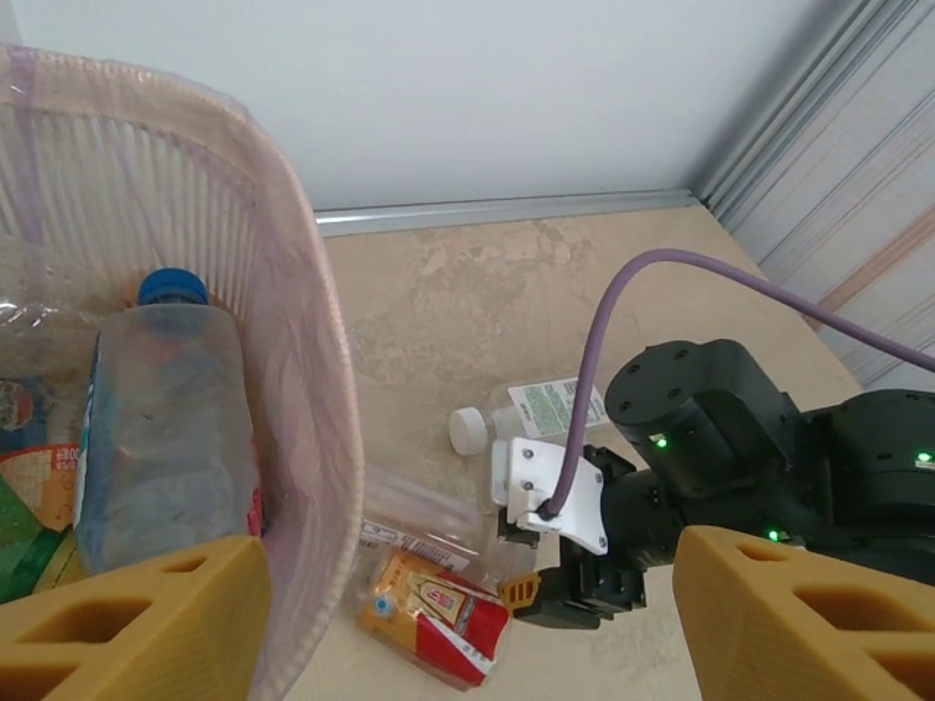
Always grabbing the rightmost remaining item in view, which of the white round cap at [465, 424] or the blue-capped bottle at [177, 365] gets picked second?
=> the blue-capped bottle
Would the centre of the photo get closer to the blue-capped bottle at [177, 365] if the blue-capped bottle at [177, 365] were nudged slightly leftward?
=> no
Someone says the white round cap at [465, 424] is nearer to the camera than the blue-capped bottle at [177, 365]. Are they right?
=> no
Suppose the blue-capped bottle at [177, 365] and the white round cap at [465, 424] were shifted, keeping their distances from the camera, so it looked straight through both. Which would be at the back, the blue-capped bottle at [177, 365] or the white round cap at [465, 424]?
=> the white round cap
